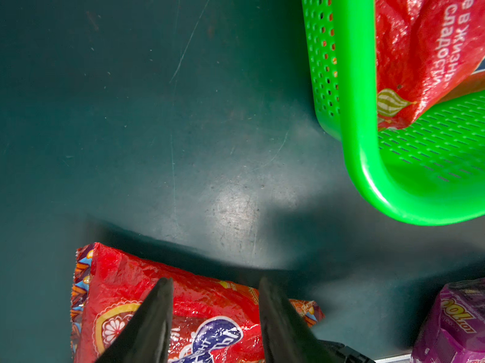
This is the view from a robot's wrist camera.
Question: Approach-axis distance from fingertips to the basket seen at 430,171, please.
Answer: 5.8 cm.

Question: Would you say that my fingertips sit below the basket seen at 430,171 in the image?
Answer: Yes.

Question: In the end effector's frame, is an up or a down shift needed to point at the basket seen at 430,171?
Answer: Up.

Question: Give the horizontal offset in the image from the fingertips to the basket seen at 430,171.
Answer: Right 14.0 cm.

